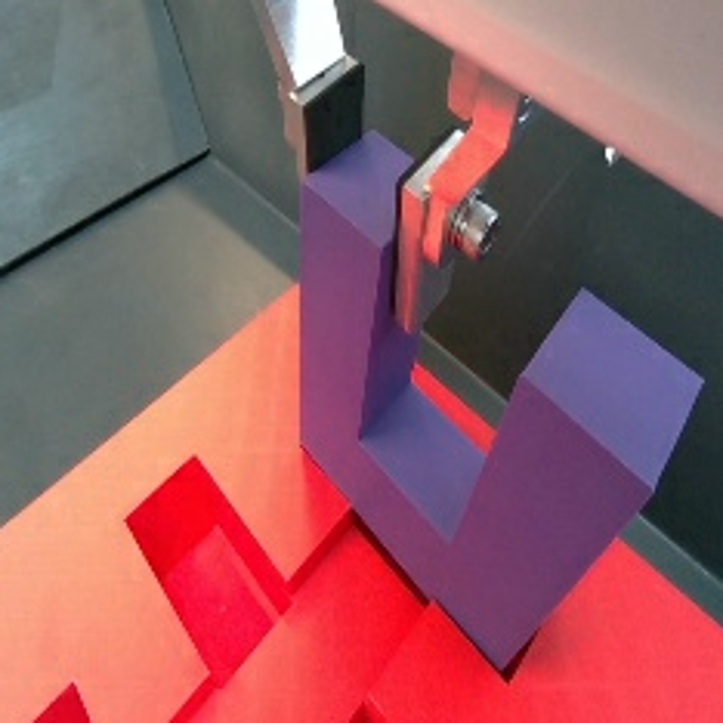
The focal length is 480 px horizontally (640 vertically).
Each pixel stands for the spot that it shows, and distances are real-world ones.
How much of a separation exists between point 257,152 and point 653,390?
345mm

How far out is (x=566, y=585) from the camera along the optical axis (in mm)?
129

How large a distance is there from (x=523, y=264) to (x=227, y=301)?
0.641 feet

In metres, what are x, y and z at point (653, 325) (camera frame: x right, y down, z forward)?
(0.137, -0.013, 0.228)

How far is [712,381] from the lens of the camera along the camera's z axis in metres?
0.217

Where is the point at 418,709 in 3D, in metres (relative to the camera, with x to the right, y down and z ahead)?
(0.018, 0.084, 0.155)

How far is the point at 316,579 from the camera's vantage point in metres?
0.187

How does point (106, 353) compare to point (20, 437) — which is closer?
point (20, 437)

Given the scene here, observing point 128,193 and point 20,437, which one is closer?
point 20,437

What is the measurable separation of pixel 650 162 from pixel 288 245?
0.319 m

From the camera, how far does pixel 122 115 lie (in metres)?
0.399

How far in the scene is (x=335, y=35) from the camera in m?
0.135

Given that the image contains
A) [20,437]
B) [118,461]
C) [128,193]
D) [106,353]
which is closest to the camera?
[118,461]

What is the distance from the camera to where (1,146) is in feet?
1.155

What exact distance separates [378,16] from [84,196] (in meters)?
0.257

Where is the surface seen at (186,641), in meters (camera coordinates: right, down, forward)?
(-0.061, 0.073, 0.165)

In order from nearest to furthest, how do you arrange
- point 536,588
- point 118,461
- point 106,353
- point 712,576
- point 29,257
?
point 536,588, point 118,461, point 712,576, point 106,353, point 29,257

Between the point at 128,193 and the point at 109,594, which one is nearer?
the point at 109,594

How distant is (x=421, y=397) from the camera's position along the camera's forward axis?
7.61 inches

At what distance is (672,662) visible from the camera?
0.163m

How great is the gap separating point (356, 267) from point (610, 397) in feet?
0.223

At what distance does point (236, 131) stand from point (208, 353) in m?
0.172

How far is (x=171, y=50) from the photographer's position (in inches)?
16.75
